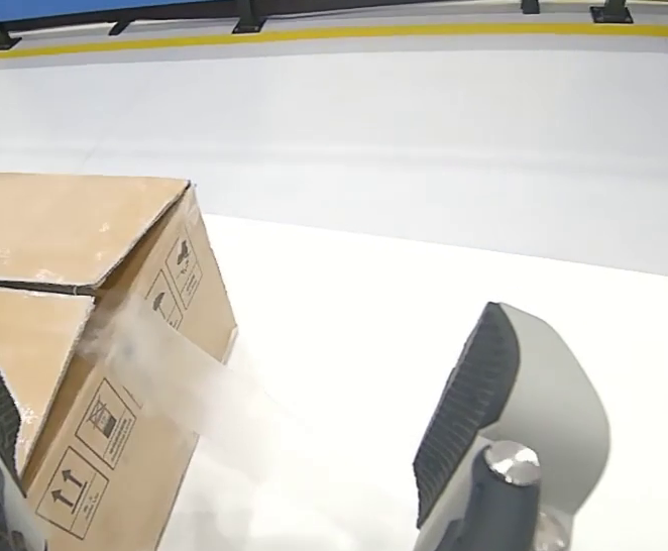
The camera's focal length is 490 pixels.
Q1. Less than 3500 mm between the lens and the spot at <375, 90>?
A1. yes

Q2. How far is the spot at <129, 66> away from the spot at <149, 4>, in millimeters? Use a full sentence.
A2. The segment joining the spot at <129, 66> and the spot at <149, 4> has a length of 356 mm.

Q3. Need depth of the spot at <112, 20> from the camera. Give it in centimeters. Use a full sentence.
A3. In this image, the depth of the spot at <112, 20> is roughly 235.3 cm.

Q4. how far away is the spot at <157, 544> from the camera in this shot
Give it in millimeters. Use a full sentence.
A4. The spot at <157, 544> appears at a camera distance of 313 mm.

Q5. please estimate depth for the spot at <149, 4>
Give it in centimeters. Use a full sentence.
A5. The spot at <149, 4> has a depth from the camera of 225.4 cm.

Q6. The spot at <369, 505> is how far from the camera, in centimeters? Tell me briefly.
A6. The spot at <369, 505> is at a depth of 33.0 cm.

